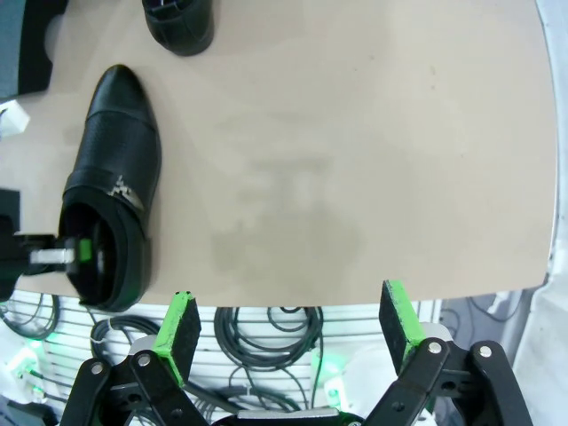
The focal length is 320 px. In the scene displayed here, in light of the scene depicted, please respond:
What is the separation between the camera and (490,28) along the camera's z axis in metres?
0.319

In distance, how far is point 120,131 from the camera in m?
0.290

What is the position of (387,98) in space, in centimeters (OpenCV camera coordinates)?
(11.8, -14.3, 33.8)

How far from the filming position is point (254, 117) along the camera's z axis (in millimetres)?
342

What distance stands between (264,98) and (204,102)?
6.7 centimetres

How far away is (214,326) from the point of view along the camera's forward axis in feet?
1.742

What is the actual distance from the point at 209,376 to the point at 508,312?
4.999ft

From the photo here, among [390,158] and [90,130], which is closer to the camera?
[90,130]

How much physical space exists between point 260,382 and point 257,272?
11.87 inches

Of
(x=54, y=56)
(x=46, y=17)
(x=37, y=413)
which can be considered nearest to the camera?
(x=46, y=17)

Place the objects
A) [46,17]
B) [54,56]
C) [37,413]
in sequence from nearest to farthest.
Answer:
[46,17]
[54,56]
[37,413]

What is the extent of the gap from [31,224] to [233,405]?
465mm

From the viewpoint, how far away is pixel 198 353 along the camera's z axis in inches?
21.46

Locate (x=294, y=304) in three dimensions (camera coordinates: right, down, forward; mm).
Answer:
(11, 97, 376)

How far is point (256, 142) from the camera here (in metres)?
0.346

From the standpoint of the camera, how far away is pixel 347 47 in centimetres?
32.8

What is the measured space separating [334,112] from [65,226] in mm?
307

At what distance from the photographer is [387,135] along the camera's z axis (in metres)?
0.345

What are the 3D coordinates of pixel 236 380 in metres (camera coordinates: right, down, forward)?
(-0.090, 0.293, 0.549)

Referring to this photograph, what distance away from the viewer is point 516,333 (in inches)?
52.47

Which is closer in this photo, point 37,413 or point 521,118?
point 521,118

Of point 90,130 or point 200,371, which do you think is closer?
point 90,130

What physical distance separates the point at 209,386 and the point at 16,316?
0.474 meters
